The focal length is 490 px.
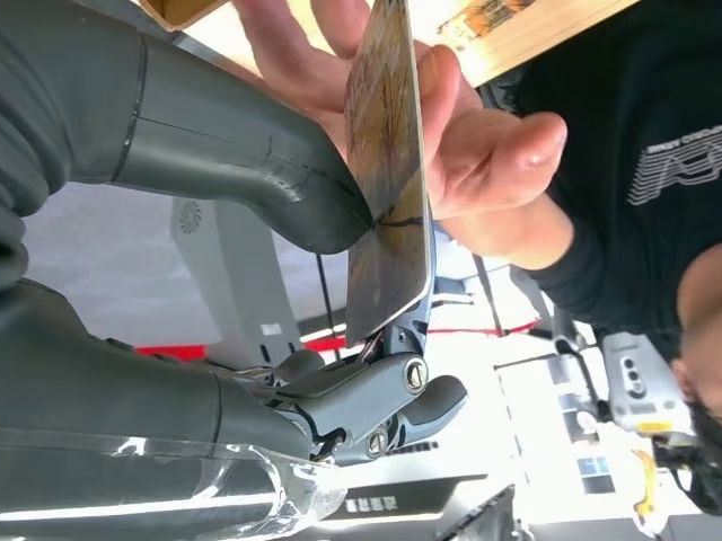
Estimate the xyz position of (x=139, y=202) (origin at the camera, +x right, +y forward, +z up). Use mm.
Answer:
(-1017, 2226, 313)

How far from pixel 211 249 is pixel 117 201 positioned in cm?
121.6

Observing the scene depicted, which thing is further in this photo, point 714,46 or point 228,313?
point 228,313

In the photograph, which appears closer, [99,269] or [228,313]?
[228,313]

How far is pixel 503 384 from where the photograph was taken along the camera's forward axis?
571.7cm

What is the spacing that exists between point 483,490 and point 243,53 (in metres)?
5.03

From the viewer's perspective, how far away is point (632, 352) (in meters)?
1.61

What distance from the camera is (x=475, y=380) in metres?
5.27

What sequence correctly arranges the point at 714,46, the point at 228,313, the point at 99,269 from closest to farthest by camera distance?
the point at 714,46, the point at 228,313, the point at 99,269

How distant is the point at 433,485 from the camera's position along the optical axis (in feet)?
16.05

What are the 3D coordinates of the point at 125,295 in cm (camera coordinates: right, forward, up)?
(-156.9, 322.8, -17.0)

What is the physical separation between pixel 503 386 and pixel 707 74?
545.9 centimetres

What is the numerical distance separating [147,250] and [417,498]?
12.342 feet

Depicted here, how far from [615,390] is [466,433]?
3.42 m

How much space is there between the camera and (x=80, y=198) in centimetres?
208.5

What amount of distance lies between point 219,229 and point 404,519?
4.64 m

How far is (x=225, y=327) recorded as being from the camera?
118.6cm

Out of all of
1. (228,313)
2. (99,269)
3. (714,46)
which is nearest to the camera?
(714,46)

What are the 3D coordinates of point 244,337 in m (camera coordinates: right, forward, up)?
(-0.277, 1.152, -0.160)

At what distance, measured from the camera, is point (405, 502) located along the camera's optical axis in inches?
196.25

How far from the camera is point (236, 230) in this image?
127.5 cm

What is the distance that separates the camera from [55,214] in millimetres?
2140
